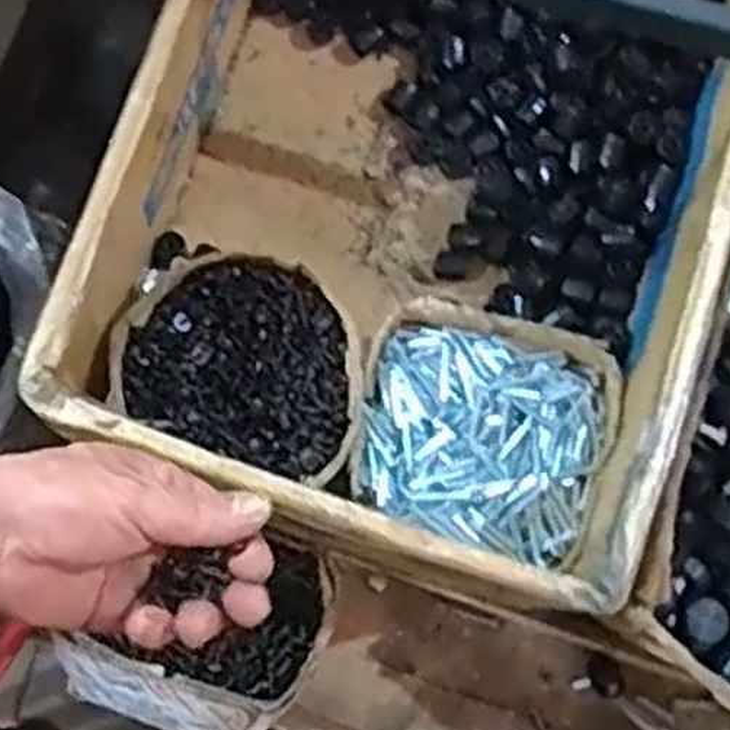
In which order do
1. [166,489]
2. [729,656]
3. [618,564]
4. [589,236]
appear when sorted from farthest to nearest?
[589,236]
[729,656]
[618,564]
[166,489]

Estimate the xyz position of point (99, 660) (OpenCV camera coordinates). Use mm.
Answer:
(-165, 183, 667)

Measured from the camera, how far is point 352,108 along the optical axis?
824 mm

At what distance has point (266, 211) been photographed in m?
0.807

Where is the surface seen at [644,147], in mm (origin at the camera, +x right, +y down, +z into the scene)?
(186, -147, 774)

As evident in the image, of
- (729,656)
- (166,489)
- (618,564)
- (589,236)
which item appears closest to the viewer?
(166,489)

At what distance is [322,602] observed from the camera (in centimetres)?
72.4

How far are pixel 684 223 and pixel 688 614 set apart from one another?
0.250 meters

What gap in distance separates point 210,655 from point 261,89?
0.410 metres

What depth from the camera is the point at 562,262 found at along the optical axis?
30.52 inches

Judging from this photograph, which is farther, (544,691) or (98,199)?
(544,691)

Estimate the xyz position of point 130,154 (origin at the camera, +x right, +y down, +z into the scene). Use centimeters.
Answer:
(-13.5, -12.0, 62.0)

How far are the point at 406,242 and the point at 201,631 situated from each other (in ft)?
1.262

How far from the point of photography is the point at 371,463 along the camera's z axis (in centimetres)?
69.4

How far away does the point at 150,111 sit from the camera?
63.8 cm

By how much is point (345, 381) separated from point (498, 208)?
0.628ft

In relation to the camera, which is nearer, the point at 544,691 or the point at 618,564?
the point at 618,564

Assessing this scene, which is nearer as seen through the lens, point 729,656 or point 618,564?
point 618,564

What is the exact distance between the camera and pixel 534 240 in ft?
2.606

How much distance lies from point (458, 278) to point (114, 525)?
1.232 ft

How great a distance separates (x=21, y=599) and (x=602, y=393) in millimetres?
392

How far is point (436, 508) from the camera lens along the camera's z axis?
689 millimetres

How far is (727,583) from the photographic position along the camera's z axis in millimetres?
718
